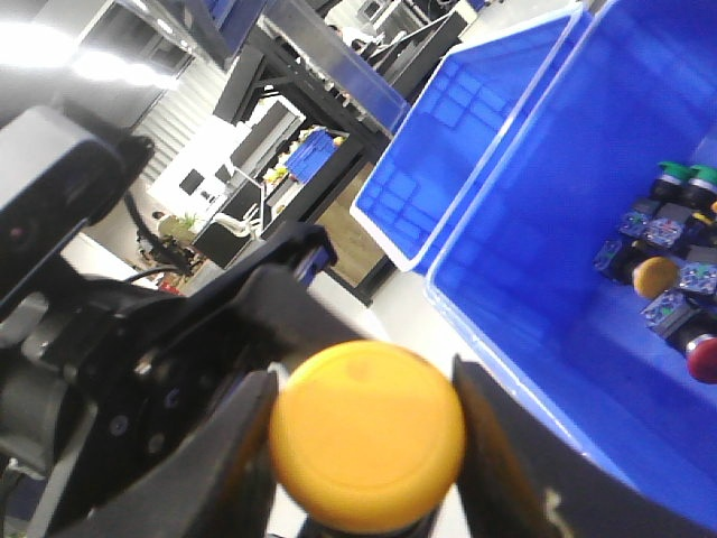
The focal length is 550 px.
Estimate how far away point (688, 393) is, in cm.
41.8
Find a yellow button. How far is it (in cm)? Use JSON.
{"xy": [366, 434], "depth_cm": 10.1}
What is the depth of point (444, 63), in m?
0.93
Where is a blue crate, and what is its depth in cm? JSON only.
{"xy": [486, 86], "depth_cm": 93.7}
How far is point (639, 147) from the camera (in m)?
0.53
